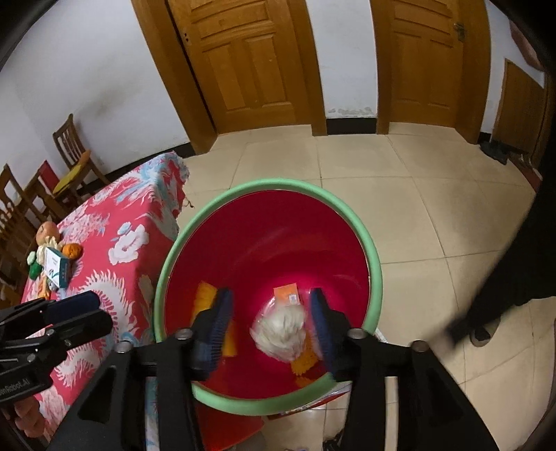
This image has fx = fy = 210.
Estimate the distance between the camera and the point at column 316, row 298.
~0.11 metres

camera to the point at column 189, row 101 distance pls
~1.24 metres

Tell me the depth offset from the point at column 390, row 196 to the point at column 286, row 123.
~0.58 metres

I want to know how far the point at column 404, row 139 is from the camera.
~1.14 metres

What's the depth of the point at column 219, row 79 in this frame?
~1.23 metres

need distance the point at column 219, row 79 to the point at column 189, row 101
~0.27 metres

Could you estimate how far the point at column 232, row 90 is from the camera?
~1.30 metres

